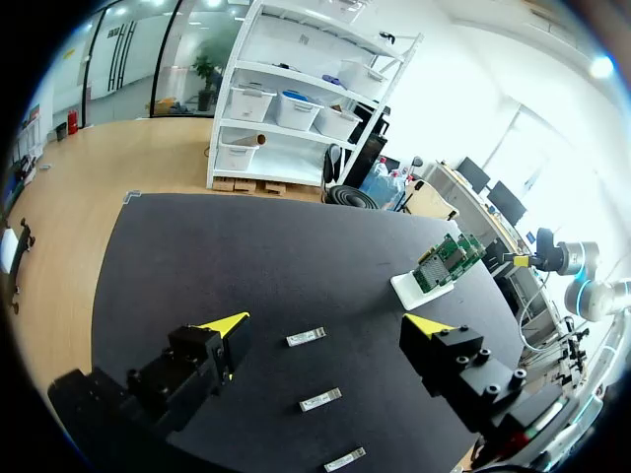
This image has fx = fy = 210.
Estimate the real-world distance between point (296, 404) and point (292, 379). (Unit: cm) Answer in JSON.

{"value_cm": 3.5}

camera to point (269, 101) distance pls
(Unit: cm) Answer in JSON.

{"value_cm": 108.7}

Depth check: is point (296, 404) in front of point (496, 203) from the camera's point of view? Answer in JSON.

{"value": true}

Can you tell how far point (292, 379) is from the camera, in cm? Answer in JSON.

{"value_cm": 21.7}

